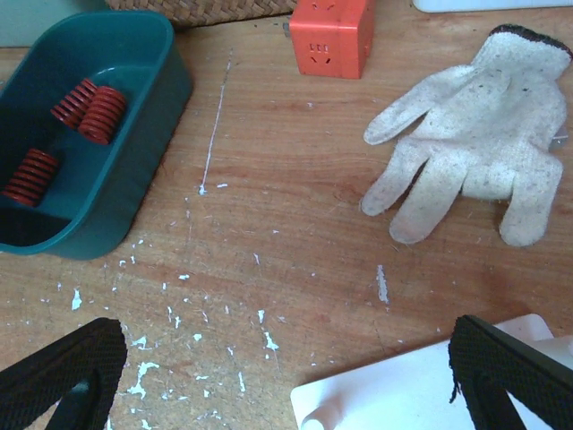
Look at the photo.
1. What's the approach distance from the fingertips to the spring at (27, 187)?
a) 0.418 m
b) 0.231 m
b
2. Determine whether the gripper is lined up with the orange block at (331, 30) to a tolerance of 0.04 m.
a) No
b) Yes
a
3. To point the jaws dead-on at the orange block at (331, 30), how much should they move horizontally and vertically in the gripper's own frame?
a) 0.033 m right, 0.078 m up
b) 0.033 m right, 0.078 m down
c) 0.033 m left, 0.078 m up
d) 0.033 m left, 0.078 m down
a
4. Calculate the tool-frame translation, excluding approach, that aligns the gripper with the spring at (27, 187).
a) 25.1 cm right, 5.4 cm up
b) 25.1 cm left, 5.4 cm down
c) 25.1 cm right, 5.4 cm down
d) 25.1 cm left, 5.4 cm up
b
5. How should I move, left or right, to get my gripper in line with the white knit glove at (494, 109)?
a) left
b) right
b
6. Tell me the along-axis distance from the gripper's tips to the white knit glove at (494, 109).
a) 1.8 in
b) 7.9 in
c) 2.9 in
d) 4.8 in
b
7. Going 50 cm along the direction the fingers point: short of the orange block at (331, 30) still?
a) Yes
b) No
b
